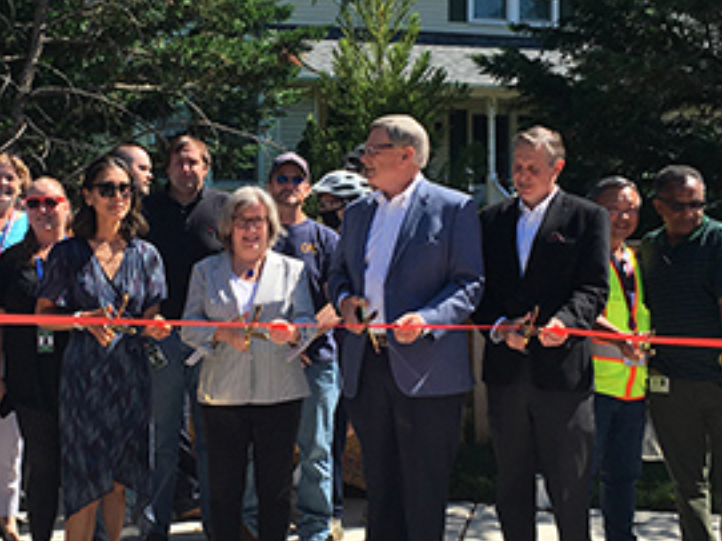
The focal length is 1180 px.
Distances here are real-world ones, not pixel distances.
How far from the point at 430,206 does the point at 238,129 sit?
6193 mm

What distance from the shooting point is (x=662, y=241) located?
227 inches

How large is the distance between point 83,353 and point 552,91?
9.74m

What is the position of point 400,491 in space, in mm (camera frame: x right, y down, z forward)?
(168, 960, 5236)

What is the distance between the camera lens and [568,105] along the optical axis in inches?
535

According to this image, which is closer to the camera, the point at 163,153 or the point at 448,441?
the point at 448,441

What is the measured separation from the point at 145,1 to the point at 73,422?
595 cm

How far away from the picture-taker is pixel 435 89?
19.7 m

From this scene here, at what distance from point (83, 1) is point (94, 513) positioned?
250 inches

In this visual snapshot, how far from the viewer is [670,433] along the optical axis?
565 centimetres

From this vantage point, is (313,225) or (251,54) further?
(251,54)

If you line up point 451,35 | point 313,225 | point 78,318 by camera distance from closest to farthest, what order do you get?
point 78,318
point 313,225
point 451,35

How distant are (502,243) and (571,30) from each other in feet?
30.7

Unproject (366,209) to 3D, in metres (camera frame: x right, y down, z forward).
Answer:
(0.02, -0.27, 5.20)

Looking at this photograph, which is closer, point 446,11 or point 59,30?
point 59,30

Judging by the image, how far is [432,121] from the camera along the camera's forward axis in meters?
19.4

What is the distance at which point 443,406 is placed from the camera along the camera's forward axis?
5041 mm

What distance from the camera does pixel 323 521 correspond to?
5852 mm

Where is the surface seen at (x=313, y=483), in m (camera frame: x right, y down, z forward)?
(-0.24, 1.05, 5.91)

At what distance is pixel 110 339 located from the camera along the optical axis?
5.02 meters

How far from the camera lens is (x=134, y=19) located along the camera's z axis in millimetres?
10080

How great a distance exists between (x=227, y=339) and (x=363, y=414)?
0.68 meters

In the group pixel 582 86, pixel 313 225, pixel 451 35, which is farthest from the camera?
pixel 451 35
